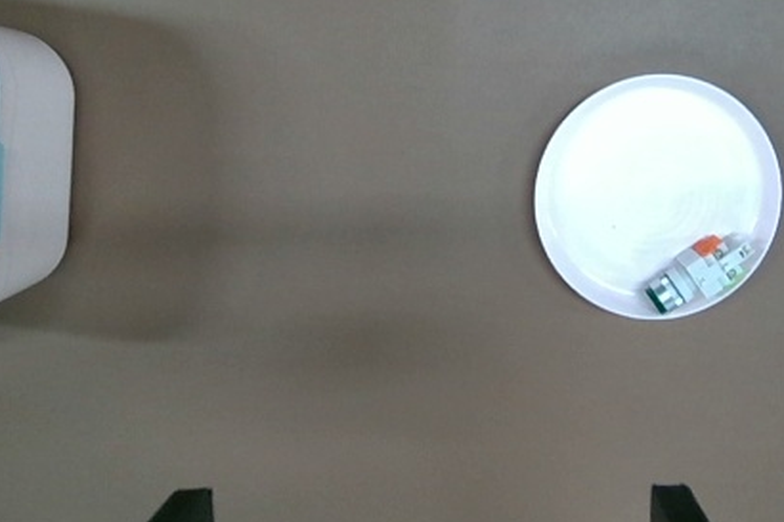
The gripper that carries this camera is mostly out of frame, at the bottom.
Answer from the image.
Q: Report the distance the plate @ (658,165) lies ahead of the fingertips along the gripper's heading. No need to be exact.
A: 42 cm.
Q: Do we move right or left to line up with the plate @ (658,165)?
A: Right.
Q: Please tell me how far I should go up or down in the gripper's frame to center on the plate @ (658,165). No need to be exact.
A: Up by 6 cm.
